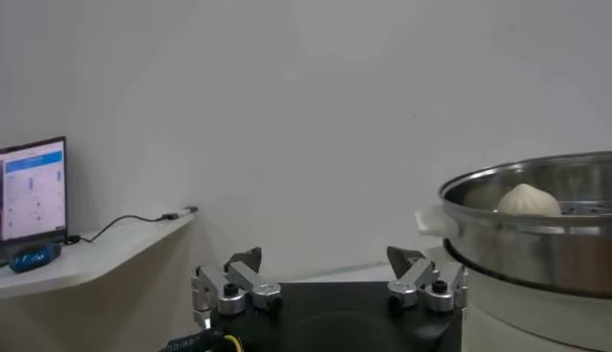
Question: Estimate how far from the lens the steamer seen at column 535, row 234 is. Measure in millimeters. Digits only.
Answer: 281

Question: Between pixel column 570, row 33 and the steamer seen at column 535, row 234, what's the distance (millimeters)? Digits only.
Answer: 597

Question: Estimate depth: pixel column 448, row 89. Measure in millimeters. Digits only.
Answer: 672

Question: Can you tell how far pixel column 375, row 21 is from the camera (millimeters)? Digits only.
Answer: 664

Question: Find the depth of pixel column 570, row 33. Measure in millimeters. Digits only.
Answer: 637

Question: distance camera pixel column 199, row 74
Measure in millimeters. Digits only.
Answer: 709

